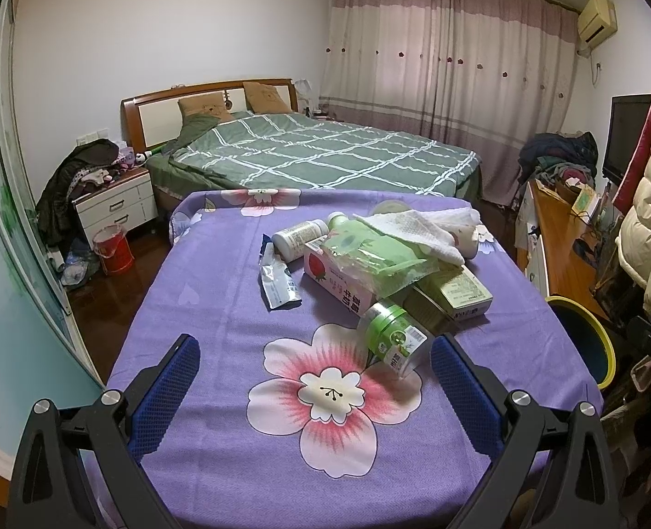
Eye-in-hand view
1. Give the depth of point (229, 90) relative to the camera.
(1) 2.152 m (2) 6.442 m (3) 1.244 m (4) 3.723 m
(1)
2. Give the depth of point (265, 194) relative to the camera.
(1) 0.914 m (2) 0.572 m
(2)
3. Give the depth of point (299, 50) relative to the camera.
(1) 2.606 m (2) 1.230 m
(1)
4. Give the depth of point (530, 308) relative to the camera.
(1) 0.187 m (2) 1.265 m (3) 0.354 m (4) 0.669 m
(3)
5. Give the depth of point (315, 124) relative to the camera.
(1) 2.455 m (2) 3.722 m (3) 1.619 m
(1)
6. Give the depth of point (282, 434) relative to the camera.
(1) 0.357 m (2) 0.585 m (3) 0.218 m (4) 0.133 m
(3)
